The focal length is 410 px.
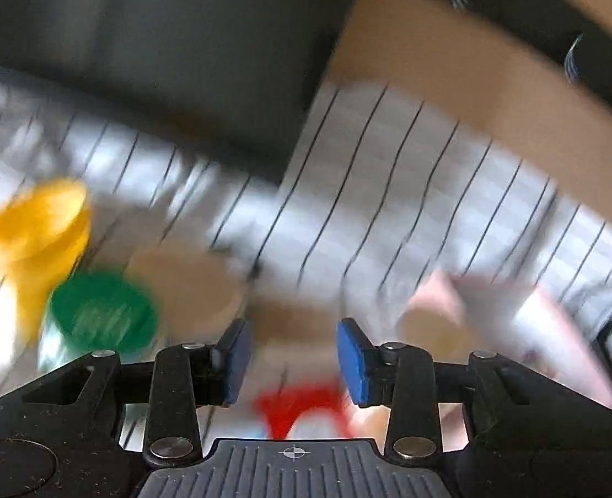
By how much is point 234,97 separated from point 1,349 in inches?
10.16

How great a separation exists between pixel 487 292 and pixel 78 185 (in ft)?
1.50

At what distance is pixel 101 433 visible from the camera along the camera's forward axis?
0.06 m

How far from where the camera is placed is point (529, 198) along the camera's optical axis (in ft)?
1.48

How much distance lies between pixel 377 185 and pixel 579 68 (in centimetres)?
27.4

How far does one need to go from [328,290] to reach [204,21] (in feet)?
0.93

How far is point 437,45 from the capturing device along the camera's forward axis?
15.26 inches

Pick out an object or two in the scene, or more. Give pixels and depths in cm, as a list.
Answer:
- yellow cup [32, 222]: 23.6 cm
- beige round lid [187, 289]: 31.2 cm
- dark screen [126, 1]: 27.4 cm
- pink box [551, 305]: 45.1 cm
- green-lidded jar [101, 313]: 21.2 cm

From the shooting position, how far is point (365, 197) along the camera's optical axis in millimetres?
439

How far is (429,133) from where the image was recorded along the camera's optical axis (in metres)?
0.44

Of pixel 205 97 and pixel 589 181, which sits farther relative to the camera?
pixel 589 181

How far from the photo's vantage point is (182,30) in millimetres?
286

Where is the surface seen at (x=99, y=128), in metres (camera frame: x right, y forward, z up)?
(-0.233, 0.414, 0.135)

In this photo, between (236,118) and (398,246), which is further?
(398,246)

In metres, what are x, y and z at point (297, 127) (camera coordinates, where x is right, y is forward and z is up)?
(-0.006, 0.316, 0.095)

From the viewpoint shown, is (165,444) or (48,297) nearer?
(165,444)

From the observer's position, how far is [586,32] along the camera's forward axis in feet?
1.08

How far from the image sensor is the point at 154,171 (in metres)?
0.41
